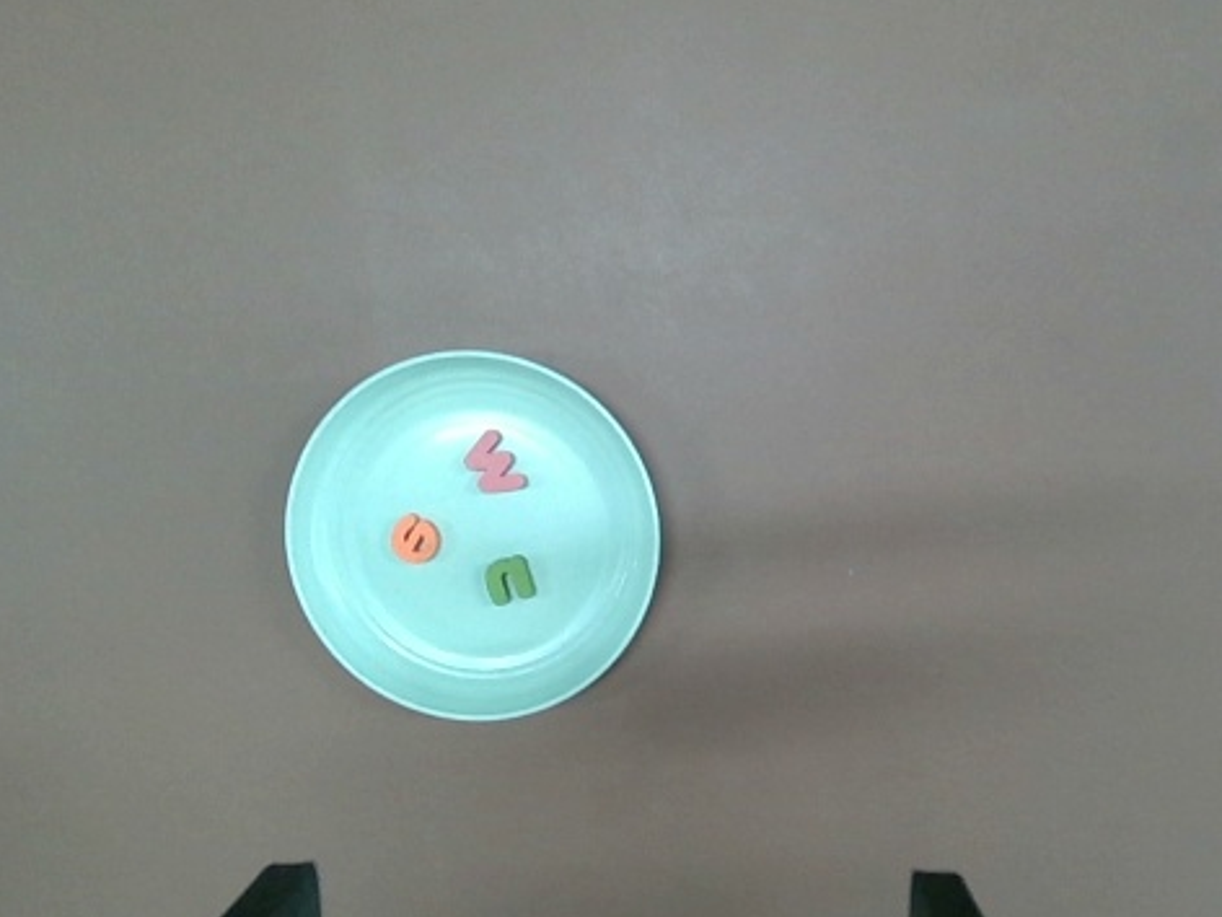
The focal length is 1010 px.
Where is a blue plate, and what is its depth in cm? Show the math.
Location: (472, 516)
Opposite edges: (286, 536), (658, 536)
Span in pixels = 658 - 286 = 372 px
Real span ~ 19.9 cm
Depth = focal length * real span / span in pixels = 1010 * 19.9 / 372 = 54.0 cm
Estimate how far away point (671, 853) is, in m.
0.58
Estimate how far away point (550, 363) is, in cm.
53.9
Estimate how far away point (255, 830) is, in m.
0.58
